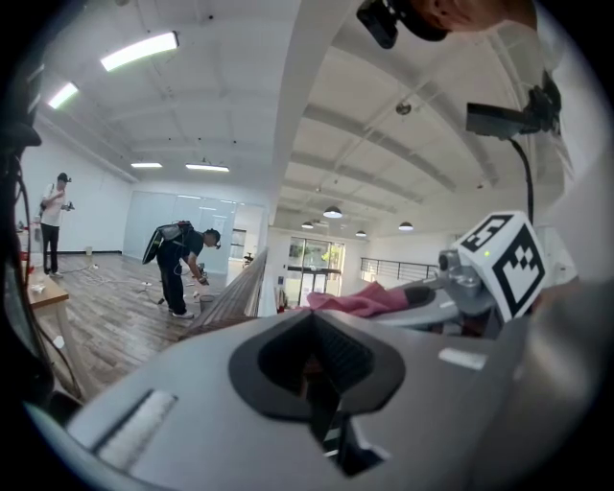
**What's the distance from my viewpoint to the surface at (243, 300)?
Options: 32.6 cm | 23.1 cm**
23.1 cm

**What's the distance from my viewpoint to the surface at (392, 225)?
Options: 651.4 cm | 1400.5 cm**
651.4 cm

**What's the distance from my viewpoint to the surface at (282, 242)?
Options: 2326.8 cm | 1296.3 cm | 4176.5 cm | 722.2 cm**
722.2 cm

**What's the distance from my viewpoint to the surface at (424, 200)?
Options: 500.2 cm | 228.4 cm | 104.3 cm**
500.2 cm

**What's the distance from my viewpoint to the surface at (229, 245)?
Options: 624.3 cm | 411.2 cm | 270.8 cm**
411.2 cm

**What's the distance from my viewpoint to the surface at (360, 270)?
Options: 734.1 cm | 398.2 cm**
734.1 cm

